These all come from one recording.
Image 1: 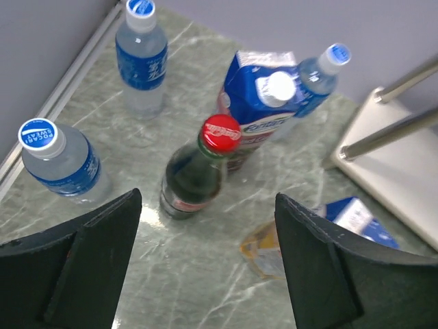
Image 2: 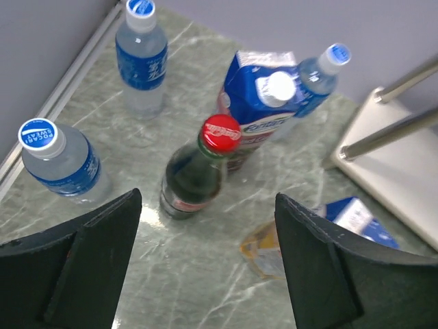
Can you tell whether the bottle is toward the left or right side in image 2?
Left
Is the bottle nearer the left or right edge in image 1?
Left
